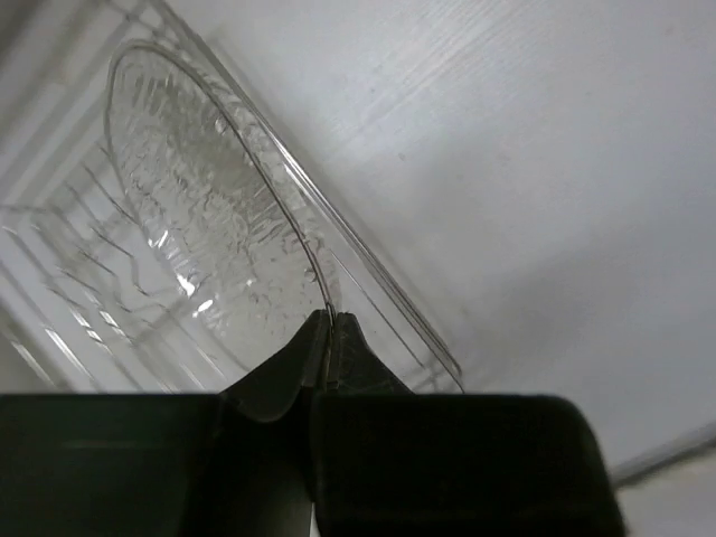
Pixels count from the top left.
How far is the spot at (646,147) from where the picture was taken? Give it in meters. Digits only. 0.340
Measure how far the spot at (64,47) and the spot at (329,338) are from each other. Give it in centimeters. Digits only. 51.0
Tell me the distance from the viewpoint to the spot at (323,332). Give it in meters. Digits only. 0.119
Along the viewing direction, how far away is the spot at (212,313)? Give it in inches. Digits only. 18.5
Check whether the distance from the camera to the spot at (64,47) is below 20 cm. no
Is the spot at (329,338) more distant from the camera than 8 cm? yes
